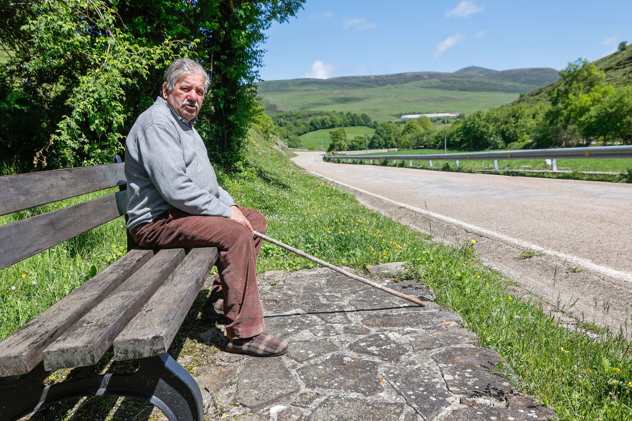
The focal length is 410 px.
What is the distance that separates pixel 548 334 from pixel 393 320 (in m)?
1.05

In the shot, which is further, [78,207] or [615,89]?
[615,89]

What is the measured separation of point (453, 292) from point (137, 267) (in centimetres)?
254

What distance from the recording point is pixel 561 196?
8.36 meters

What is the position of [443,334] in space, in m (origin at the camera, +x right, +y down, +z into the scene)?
(0.88, 0.86, 2.85)

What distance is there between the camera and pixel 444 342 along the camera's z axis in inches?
108

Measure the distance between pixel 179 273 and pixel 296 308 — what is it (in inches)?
55.0

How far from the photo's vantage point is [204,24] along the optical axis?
9.36m

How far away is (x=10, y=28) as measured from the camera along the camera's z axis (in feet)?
22.8

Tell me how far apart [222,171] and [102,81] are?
5073mm

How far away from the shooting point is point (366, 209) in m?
8.08

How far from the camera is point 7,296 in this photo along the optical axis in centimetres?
325

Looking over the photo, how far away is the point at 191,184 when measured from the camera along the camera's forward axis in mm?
2623

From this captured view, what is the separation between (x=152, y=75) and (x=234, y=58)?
2661 mm

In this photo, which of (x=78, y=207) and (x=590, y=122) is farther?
(x=590, y=122)

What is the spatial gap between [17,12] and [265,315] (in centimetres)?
681

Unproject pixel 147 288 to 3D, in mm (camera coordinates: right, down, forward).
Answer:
(-834, 386, 2031)

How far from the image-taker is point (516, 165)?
16828 millimetres

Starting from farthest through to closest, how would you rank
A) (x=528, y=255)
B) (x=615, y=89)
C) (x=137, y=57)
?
(x=615, y=89) > (x=137, y=57) > (x=528, y=255)

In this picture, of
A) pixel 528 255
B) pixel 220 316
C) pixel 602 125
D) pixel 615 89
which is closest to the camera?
pixel 220 316

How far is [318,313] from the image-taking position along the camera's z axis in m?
3.29

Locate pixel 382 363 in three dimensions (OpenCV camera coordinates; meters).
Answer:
(0.41, 0.93, 2.51)

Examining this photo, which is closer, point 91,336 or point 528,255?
point 91,336
